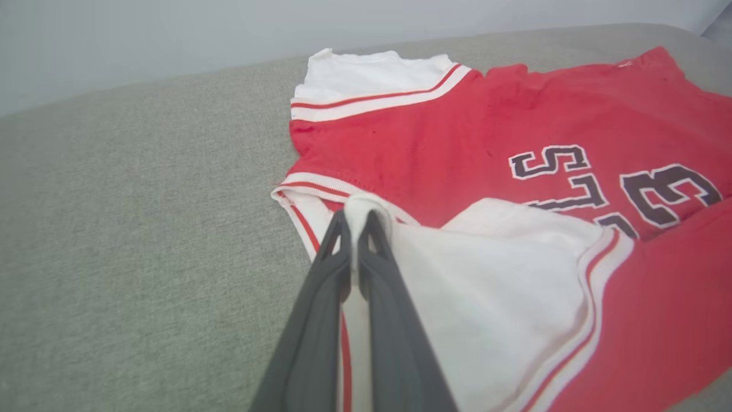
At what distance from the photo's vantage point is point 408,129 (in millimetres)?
212

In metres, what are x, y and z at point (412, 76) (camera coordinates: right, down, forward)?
(0.043, -0.111, 0.257)

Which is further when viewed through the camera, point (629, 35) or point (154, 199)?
point (629, 35)

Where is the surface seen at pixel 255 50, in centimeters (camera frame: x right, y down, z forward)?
(-17.2, -22.8, 43.1)

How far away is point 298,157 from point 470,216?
0.124m

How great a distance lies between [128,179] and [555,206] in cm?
29.2

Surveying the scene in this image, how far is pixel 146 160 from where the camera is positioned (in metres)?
0.201

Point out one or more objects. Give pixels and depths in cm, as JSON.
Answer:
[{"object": "pale wall", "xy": [171, 35], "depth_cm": 37.9}]

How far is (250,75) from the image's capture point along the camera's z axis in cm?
27.9

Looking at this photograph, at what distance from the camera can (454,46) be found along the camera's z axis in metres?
0.328

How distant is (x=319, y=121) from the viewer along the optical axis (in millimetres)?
212

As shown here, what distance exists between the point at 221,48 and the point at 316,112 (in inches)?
12.31

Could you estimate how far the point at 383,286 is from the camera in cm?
7.2

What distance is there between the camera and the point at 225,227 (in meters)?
0.168

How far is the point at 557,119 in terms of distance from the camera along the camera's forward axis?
0.236m

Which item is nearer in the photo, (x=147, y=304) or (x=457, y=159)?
(x=147, y=304)

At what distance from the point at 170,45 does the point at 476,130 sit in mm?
438

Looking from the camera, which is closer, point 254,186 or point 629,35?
point 254,186
